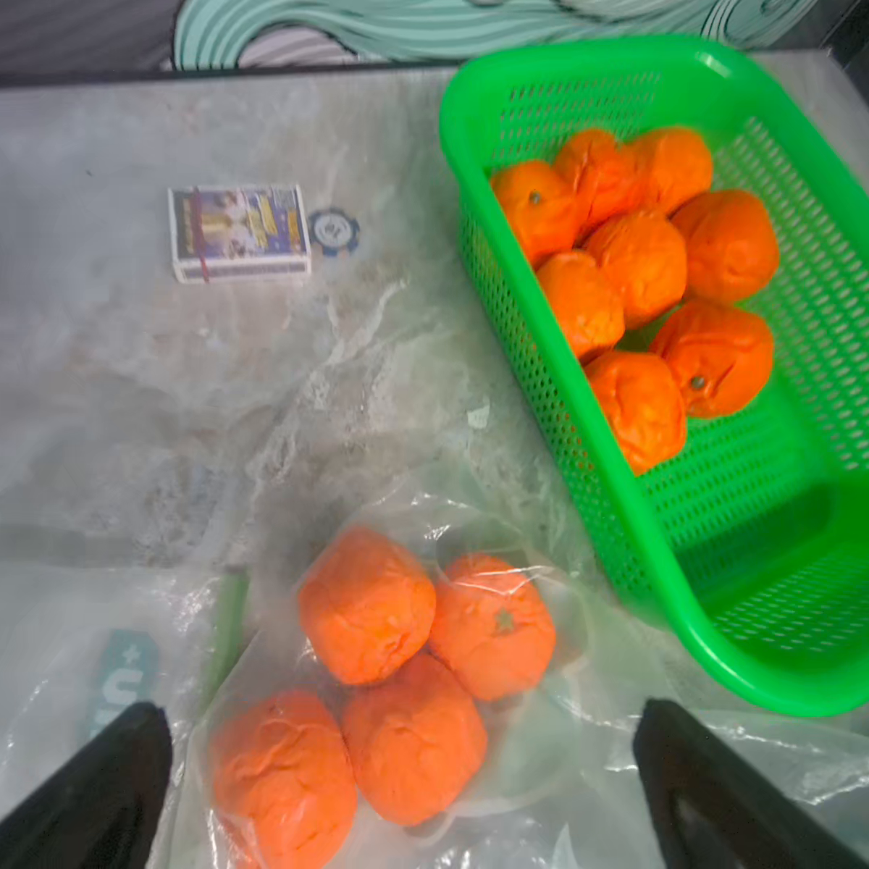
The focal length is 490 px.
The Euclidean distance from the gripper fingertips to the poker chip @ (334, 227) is 34 cm.
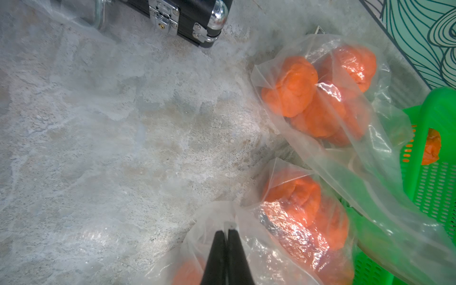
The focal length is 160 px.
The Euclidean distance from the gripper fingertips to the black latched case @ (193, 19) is 17 cm.
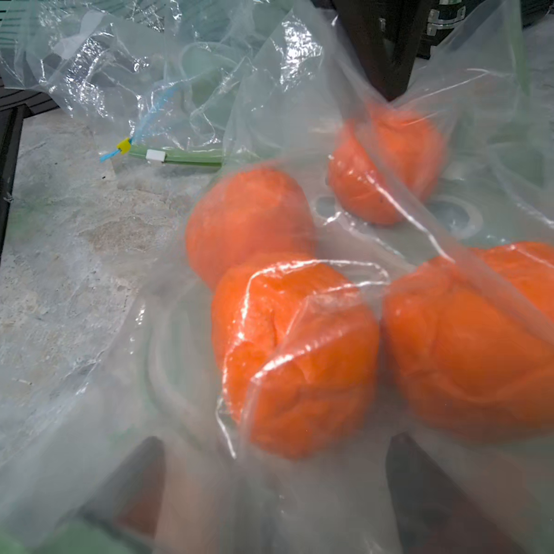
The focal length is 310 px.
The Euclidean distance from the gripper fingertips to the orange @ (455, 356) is 7 cm.
